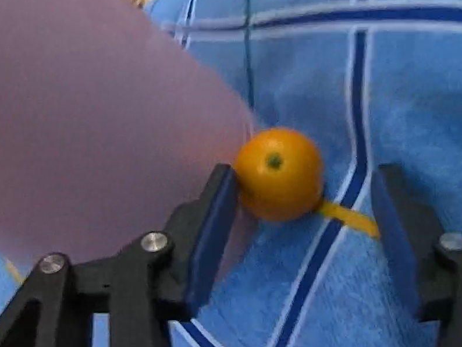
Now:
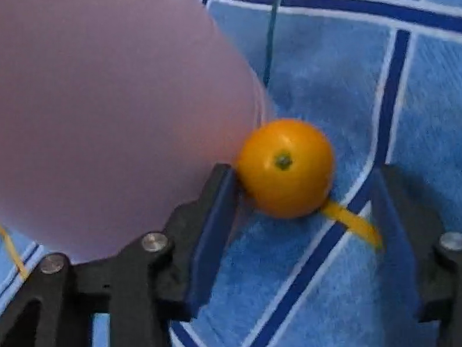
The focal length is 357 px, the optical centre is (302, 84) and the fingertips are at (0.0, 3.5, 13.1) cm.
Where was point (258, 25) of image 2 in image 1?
[235, 55]
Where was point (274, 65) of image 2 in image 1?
[256, 88]
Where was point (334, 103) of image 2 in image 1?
[314, 112]
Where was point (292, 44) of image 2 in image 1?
[268, 66]
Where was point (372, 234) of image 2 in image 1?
[367, 224]
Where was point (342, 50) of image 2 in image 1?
[312, 61]
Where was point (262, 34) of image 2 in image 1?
[240, 62]
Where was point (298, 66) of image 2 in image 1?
[277, 84]
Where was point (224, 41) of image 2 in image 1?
[207, 73]
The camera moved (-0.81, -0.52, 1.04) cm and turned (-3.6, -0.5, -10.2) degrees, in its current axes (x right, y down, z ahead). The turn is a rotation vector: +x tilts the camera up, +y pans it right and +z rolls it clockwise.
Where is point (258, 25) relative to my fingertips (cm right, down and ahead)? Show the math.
In image 1: (235, 55)
Lens distortion: small
With the camera's turn undone = (235, 55) rotated by (3.6, 0.5, 10.2) degrees = (246, 21)
Parallax in x = 246 - 258 = -12 px
Pixels from centre = 246 - 302 = -56 px
Depth = (focal length * move right - pixels from centre * move ahead) / parallax = (357 * (-0.81) - (-56) * 1.04) / (-12) = (-289.17 - (-58.24)) / (-12) = -230.93 / (-12) = 19.2 cm
Right of the camera = (x - centre x) * depth / focal length = (258 - 302) * 19.2 / 357 = -2.4 cm
Down from the camera = (y - centre y) * depth / focal length = (25 - 84) * 19.2 / 357 = -3.2 cm
From the fingertips = (right, down, depth) - fingertips = (-2.4, -3.2, 19.2) - (0.0, 3.5, 13.1) = (-2.4, -6.7, 6.1) cm
Between the fingers? no
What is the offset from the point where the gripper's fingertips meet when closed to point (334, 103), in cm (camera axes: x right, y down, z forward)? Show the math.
In image 1: (314, 112)
Lens distortion: small
With the camera's turn undone = (314, 112) rotated by (3.6, 0.5, 10.2) degrees = (314, 92)
Parallax in x = 314 - 334 = -20 px
Pixels from centre = 314 - 302 = 12 px
Depth = (focal length * move right - pixels from centre * move ahead) / parallax = (357 * (-0.81) - 12 * 1.04) / (-20) = (-289.17 - 12.48) / (-20) = -301.65 / (-20) = 15.1 cm
Right of the camera = (x - centre x) * depth / focal length = (334 - 302) * 15.1 / 357 = 1.4 cm
Down from the camera = (y - centre y) * depth / focal length = (103 - 84) * 15.1 / 357 = 0.8 cm
From the fingertips = (right, down, depth) - fingertips = (1.4, 0.8, 15.1) - (0.0, 3.5, 13.1) = (1.4, -2.7, 2.0) cm
Between the fingers? no
